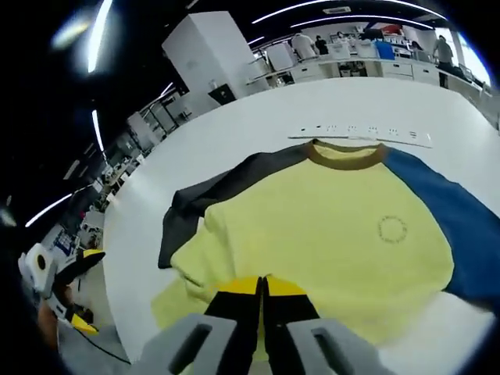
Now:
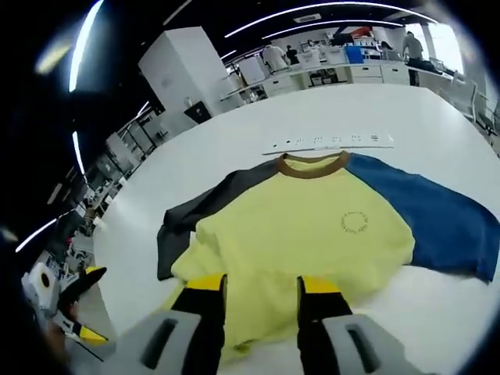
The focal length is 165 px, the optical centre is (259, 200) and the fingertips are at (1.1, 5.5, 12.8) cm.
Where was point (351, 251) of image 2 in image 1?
[386, 265]
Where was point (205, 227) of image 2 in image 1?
[215, 214]
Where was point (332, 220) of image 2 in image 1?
[365, 224]
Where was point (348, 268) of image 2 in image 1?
[381, 287]
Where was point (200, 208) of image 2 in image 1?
[213, 191]
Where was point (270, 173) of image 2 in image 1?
[297, 159]
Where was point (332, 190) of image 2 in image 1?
[368, 187]
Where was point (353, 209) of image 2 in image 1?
[391, 214]
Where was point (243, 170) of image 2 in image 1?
[266, 153]
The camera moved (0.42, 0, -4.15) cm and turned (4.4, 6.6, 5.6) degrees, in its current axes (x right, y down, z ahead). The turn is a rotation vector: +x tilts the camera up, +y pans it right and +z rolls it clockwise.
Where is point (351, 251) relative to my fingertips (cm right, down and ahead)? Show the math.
In image 1: (386, 265)
Lens distortion: too large to triangulate
Depth by eye ≈ 15.8 cm
Right of the camera ≈ 10.4 cm
Down from the camera ≈ 5.8 cm
Offset = (right, down, depth) - fingertips = (10.4, 5.8, 15.8) - (1.1, 5.5, 12.8) = (9.3, 0.3, 3.0) cm
Between the fingers? no
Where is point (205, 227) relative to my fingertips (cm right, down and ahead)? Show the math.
In image 1: (215, 214)
Lens distortion: small
Corrected for the turn = (215, 214) rotated by (-4.4, -6.6, -5.6) degrees = (196, 233)
Shift in x = 196 - 205 = -9 px, too small to triangulate
Depth by eye ≈ 26.6 cm
Right of the camera ≈ -9.0 cm
Down from the camera ≈ 4.7 cm
Offset = (right, down, depth) - fingertips = (-9.0, 4.7, 26.6) - (1.1, 5.5, 12.8) = (-10.1, -0.8, 13.8) cm
Between the fingers? no
